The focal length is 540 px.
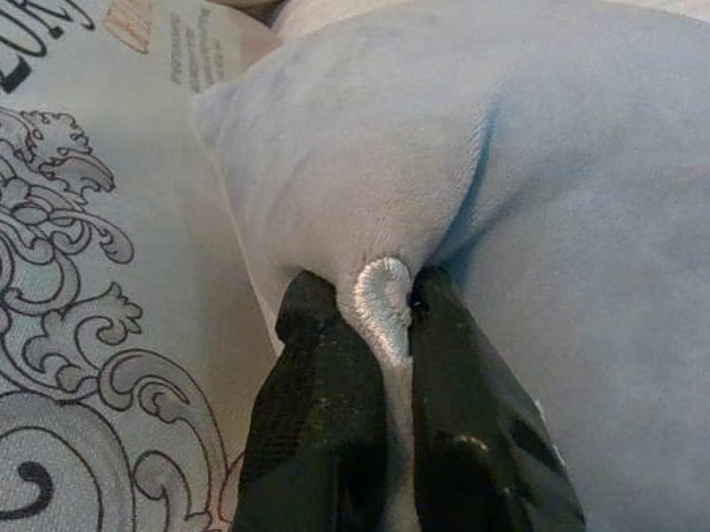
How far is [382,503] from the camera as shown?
0.069 metres

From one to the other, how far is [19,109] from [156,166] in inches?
2.77

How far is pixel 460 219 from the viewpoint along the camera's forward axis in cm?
10.3

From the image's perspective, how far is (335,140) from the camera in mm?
108

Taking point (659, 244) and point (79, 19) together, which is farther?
point (79, 19)

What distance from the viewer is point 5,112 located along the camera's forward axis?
0.227 m

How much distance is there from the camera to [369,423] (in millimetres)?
64

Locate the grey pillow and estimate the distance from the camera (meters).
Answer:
(542, 170), 0.110 meters

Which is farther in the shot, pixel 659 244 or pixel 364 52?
pixel 364 52

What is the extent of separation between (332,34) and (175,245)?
129 mm

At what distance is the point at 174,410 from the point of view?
0.187 m

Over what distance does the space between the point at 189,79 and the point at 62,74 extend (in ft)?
0.473

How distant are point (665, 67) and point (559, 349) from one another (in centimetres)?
9.7

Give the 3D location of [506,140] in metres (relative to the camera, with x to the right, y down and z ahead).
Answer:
(0.030, -0.025, 0.107)

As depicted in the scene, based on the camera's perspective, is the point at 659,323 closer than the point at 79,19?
Yes

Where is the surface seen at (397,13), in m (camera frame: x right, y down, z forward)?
(0.013, -0.081, 0.172)

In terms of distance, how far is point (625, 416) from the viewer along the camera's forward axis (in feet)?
0.306

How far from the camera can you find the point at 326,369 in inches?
2.70
